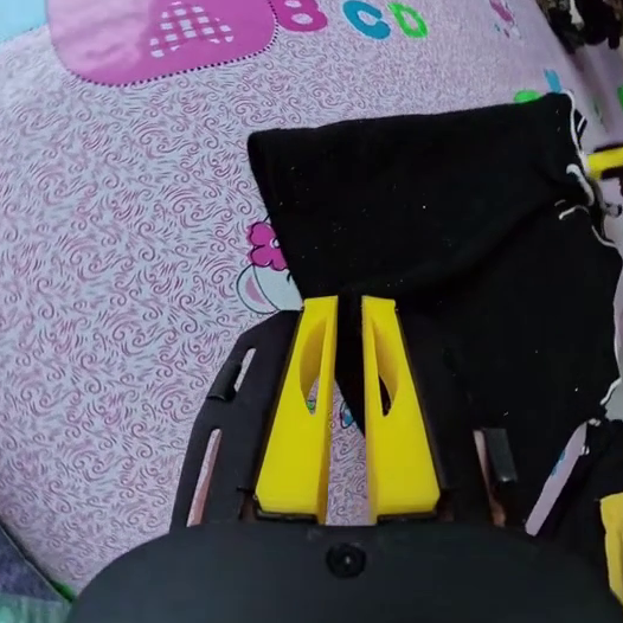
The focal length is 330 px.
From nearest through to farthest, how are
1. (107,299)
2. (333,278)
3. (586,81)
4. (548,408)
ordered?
1. (107,299)
2. (333,278)
3. (548,408)
4. (586,81)

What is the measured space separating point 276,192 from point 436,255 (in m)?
0.123

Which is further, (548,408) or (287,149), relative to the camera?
(548,408)

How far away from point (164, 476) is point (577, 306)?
463mm

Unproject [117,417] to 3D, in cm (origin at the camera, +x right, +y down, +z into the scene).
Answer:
(-9.8, 5.2, 14.8)

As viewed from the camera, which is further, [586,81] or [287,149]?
[586,81]

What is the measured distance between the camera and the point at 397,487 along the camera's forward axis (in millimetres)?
63

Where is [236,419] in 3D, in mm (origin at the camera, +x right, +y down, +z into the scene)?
(-19, 27, 80)

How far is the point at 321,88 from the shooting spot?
19.4cm

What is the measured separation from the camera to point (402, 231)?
21.7 centimetres

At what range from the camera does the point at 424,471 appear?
0.065 meters

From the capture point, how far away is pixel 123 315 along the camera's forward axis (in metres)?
0.152

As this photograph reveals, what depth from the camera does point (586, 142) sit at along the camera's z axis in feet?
1.418

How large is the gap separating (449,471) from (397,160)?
0.207 m

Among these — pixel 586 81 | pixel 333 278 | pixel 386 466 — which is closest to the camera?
pixel 386 466

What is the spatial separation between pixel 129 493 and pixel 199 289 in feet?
0.373

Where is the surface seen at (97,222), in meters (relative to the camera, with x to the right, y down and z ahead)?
(-0.106, -0.042, 0.143)

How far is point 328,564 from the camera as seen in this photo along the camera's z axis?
1.84 inches

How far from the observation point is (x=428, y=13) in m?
0.241

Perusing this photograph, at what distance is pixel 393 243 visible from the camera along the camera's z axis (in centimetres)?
21.4

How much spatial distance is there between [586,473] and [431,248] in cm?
48.5

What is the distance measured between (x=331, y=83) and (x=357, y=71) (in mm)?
29
